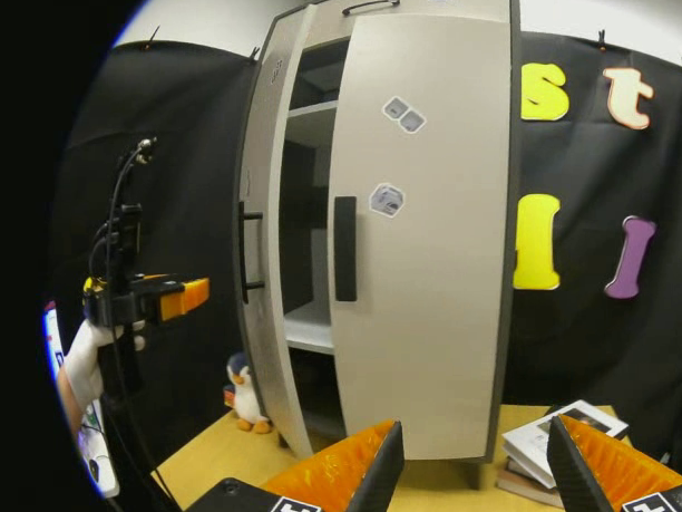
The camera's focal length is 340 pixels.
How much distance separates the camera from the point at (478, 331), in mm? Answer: Approx. 439mm
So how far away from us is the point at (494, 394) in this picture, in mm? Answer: Approx. 438mm
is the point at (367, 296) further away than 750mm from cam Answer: Nope
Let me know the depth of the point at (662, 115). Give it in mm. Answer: Approx. 639mm
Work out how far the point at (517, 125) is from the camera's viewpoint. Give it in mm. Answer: Approx. 401mm
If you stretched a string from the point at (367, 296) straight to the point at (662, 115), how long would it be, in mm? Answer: Approx. 1195mm
